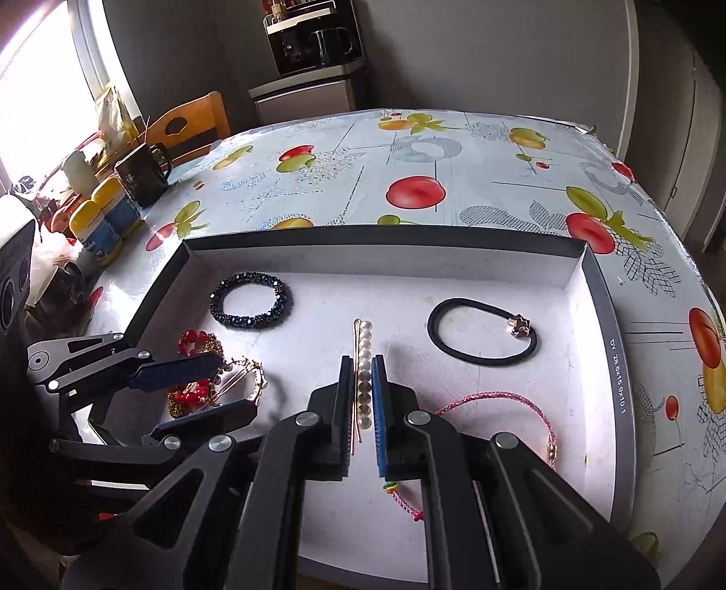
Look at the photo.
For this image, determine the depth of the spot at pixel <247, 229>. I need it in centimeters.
25.8 centimeters
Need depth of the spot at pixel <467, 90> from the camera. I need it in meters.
0.905 meters
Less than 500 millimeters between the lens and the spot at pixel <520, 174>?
yes
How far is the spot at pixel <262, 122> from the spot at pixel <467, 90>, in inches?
34.9 inches
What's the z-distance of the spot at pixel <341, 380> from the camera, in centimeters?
10.2 centimeters
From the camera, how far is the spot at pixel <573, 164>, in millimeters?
244 millimeters
